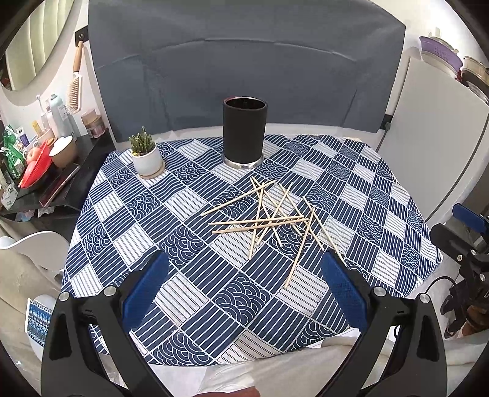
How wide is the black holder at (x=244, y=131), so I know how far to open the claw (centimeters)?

about 10.2 cm

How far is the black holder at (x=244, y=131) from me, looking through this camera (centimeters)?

about 41.5 cm

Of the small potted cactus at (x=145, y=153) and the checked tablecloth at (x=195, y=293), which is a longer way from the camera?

the small potted cactus

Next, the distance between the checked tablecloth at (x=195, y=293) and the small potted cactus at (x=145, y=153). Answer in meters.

about 0.345 m

